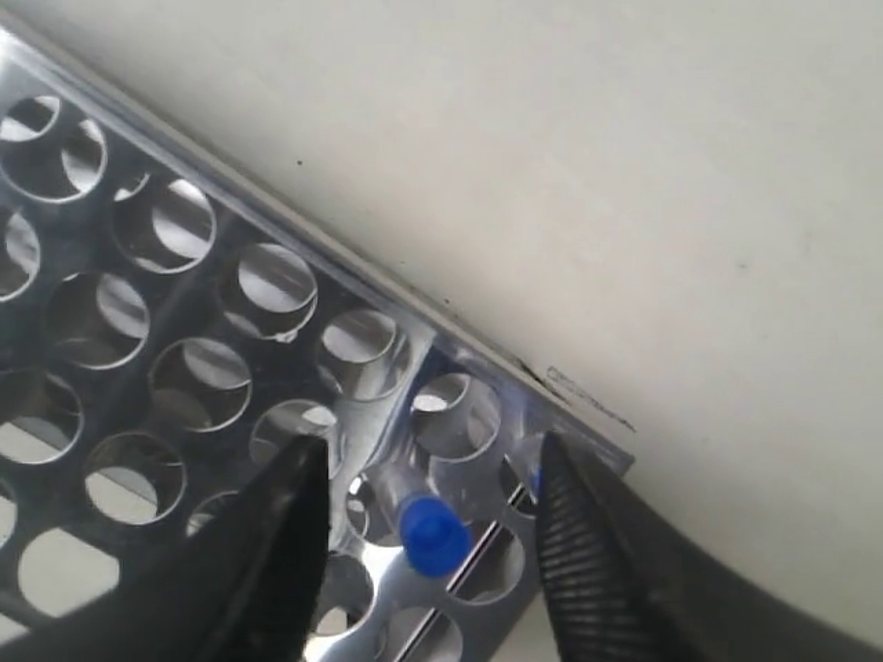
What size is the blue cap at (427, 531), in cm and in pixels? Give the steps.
True span: about 1.6 cm
Endpoints: (406, 505), (456, 567)
Span in pixels = sqrt((456 - 406)^2 + (567 - 505)^2) = 80 px
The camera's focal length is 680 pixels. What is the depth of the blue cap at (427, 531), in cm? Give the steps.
Depth = focal length * true span / span in pixels = 680 * 1.6 / 80 = 13.6 cm
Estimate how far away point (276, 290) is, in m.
0.154
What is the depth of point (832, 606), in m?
0.285
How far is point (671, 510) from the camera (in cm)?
27.0
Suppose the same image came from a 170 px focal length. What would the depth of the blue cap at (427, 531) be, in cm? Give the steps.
Depth = focal length * true span / span in pixels = 170 * 1.6 / 80 = 3.4 cm
